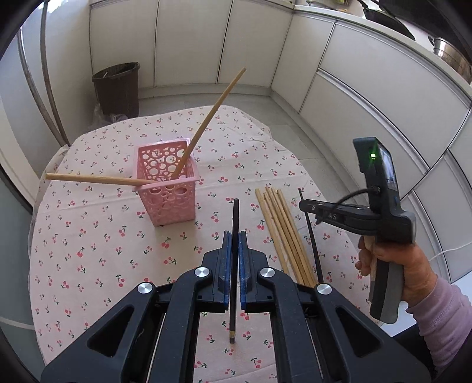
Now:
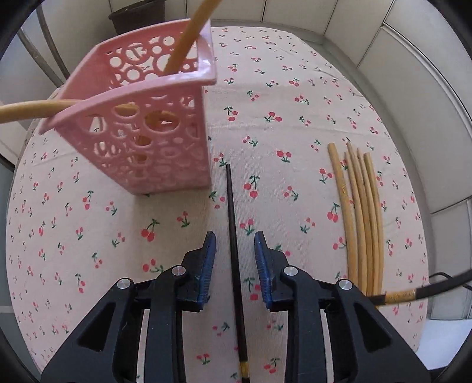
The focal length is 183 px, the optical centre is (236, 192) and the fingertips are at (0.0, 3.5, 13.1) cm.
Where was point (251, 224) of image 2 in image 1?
[216, 234]
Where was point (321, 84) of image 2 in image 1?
[253, 151]
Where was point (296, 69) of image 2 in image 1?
[237, 143]
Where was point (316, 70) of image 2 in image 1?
[250, 140]
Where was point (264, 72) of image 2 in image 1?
[217, 151]
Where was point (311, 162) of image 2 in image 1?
[245, 201]
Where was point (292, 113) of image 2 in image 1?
[233, 175]
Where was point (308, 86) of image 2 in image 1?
[244, 155]
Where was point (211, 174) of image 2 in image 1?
[195, 213]
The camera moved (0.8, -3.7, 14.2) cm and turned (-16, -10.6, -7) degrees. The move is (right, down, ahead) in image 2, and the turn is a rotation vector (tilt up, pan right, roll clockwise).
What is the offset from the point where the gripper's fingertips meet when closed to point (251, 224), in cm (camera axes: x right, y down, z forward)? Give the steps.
Same point in image 1: (216, 234)
Lens distortion: too large to triangulate
Depth ≈ 13.3 cm
Right of the camera = (x - centre x) * depth / focal length = (251 - 236) * 13.3 / 183 = 1.1 cm
Down from the camera = (y - centre y) * depth / focal length = (224 - 192) * 13.3 / 183 = 2.3 cm
From the fingertips = (right, down, depth) - fingertips = (1.1, 2.3, 13.3) - (0.0, 3.5, 13.1) = (1.1, -1.2, 0.2) cm
Between the fingers? maybe
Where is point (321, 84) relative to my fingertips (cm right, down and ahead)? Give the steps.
Same point in image 1: (253, 151)
Lens distortion: too large to triangulate
Depth ≈ 19.2 cm
Right of the camera ≈ 11.4 cm
Down from the camera ≈ -14.4 cm
From the fingertips = (right, down, depth) - fingertips = (11.4, -14.4, 19.2) - (0.0, 3.5, 13.1) = (11.4, -17.9, 6.1) cm
Between the fingers? no
